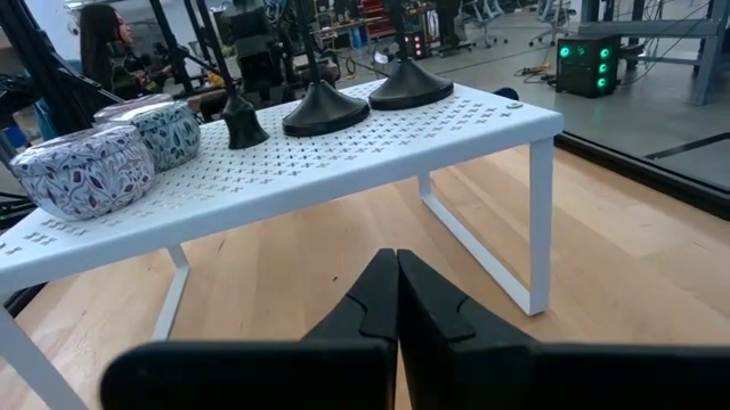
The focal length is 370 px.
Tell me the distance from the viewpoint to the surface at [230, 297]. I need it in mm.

about 368 mm

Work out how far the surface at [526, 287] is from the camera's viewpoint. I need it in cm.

about 30 cm

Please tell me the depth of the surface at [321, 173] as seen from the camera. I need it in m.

about 0.20 m

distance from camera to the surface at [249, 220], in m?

about 0.19 m

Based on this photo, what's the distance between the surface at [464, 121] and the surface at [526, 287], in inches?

about 6 in

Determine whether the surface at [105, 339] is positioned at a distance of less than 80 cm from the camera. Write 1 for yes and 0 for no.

1

